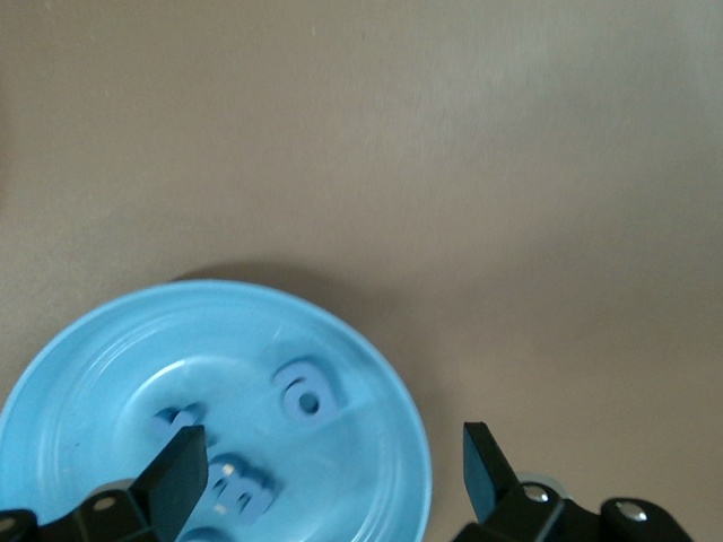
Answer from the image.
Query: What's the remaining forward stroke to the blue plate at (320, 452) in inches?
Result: 2.1
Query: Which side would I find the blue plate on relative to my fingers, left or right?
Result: left
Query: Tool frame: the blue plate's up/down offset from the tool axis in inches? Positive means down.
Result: 1.5
